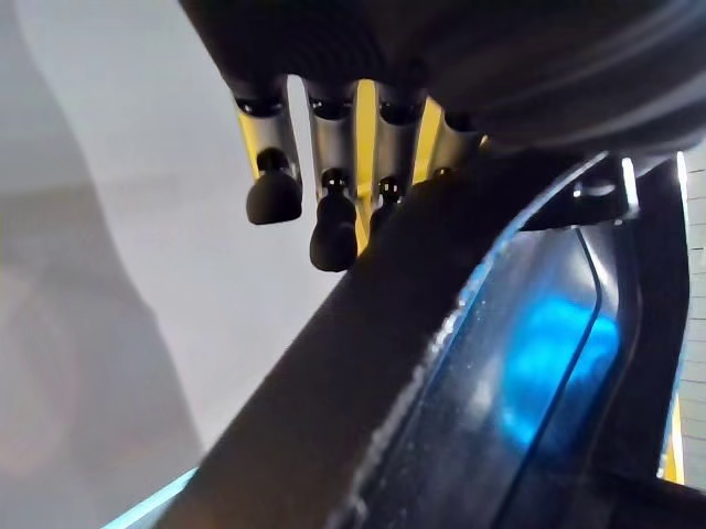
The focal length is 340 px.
Operator: Would you say the spot at 510,385 or the spot at 384,77 is farther from the camera?
Robot: the spot at 510,385
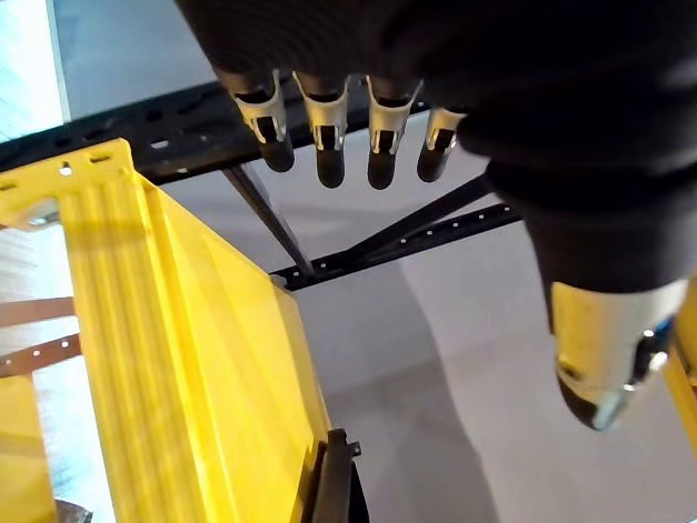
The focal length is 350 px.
Operator: Would you say the spot at 408,418 or the spot at 33,106 is farther from the camera?
Robot: the spot at 33,106
